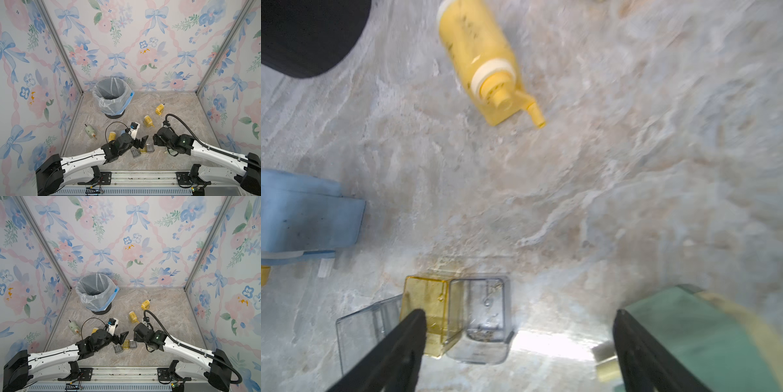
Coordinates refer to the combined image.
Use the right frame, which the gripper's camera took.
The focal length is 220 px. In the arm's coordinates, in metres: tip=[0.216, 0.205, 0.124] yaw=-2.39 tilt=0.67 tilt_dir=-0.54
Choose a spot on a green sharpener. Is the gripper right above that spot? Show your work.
Green sharpener: at (698, 336)
Where the gripper would land: (550, 276)
Gap right in the image: about 0.084 m
Gap up in the image: about -0.013 m
Image right, in the arm's axes = (cos(yaw), sin(yaw)) = (cos(-2.39), sin(-2.39)) = (-0.731, -0.683)
Image up, in the arm's axes = (-sin(yaw), cos(yaw)) = (0.683, -0.731)
Move = gap right * image right + gap up * image up = 0.084 * (-0.731, -0.683) + (-0.013) * (0.683, -0.731) = (-0.070, -0.048) m
Target = tip + move = (0.216, 0.205) + (-0.070, -0.048) = (0.146, 0.157) m
Distance to move = sqrt((-0.070)^2 + (-0.048)^2) = 0.085 m
Lined up (within 0.02 m)? 0.085 >= 0.02, so no
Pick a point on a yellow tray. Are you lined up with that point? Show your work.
Yellow tray: at (430, 305)
Where the gripper would land: (550, 276)
Gap right in the image: about -0.105 m
Gap up in the image: about -0.023 m
Image right, in the arm's axes = (cos(yaw), sin(yaw)) = (cos(-2.39), sin(-2.39)) = (-0.731, -0.683)
Image up, in the arm's axes = (-sin(yaw), cos(yaw)) = (0.683, -0.731)
Move = gap right * image right + gap up * image up = -0.105 * (-0.731, -0.683) + (-0.023) * (0.683, -0.731) = (0.061, 0.089) m
Target = tip + move = (0.216, 0.205) + (0.061, 0.089) = (0.277, 0.294) m
Distance to move = sqrt(0.061^2 + 0.089^2) = 0.108 m
Lined up (within 0.02 m)? 0.108 >= 0.02, so no
